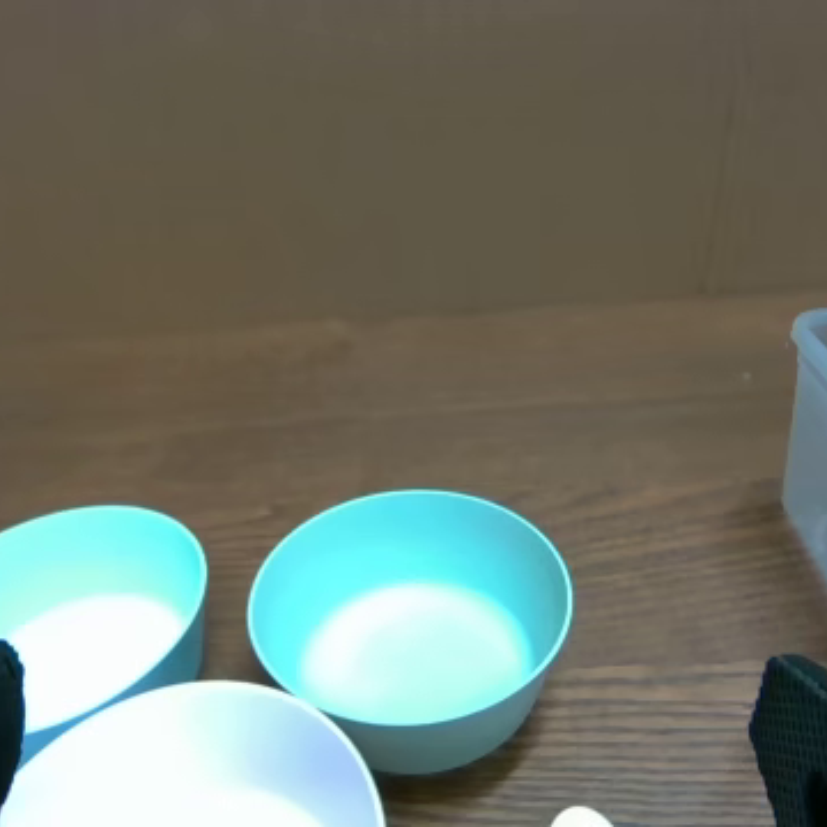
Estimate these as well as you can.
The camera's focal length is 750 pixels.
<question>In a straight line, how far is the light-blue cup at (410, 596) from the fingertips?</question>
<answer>9.5 inches</answer>
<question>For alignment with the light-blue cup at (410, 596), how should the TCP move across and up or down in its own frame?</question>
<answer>right: 0.3 inches, then down: 5.7 inches</answer>
